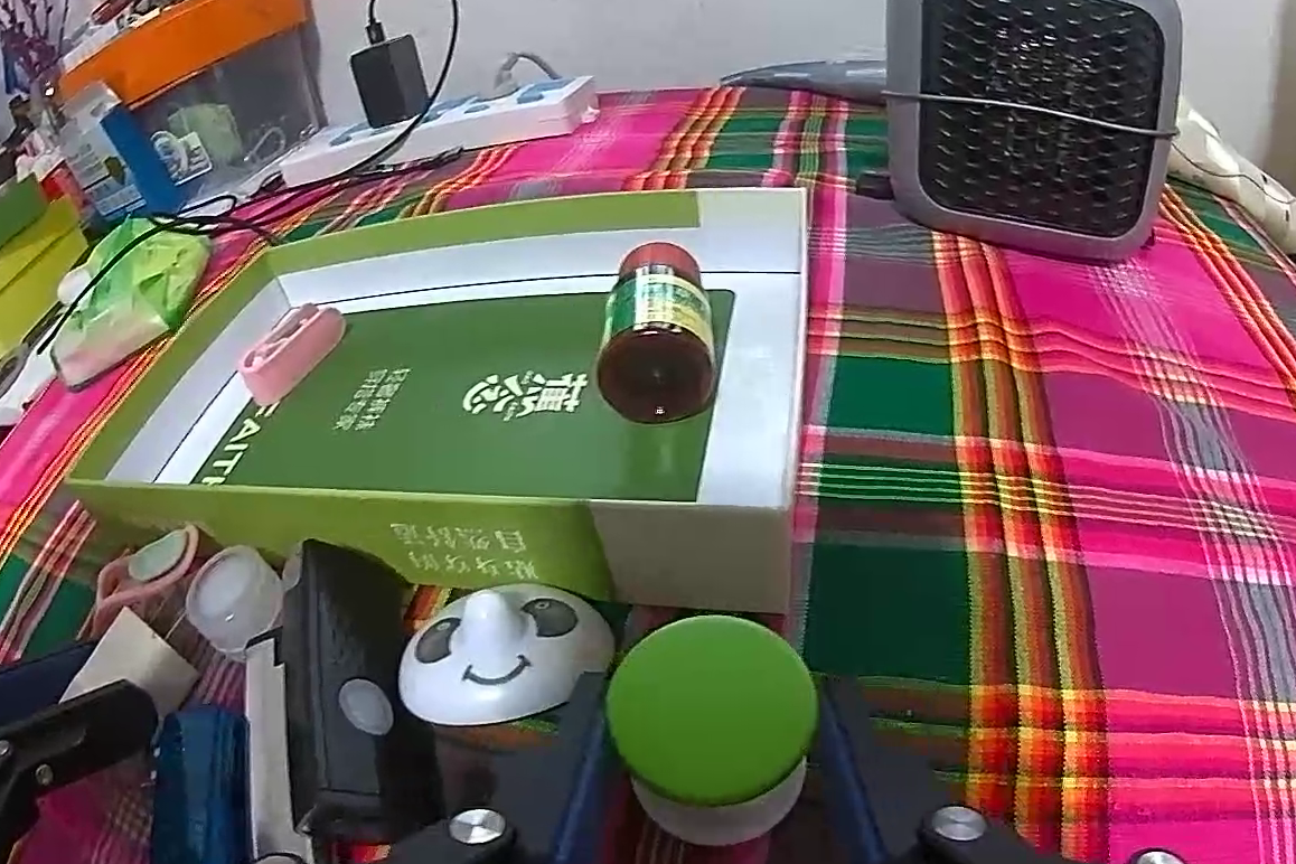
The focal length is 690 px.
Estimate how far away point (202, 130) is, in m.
0.455
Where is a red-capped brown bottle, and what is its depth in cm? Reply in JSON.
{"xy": [654, 374], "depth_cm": 17.9}
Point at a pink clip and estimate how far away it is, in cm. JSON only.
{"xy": [293, 348], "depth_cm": 22.1}
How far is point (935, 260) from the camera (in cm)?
24.7
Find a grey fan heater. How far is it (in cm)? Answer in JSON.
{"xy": [1033, 56], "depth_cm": 18.4}
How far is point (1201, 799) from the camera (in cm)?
10.8
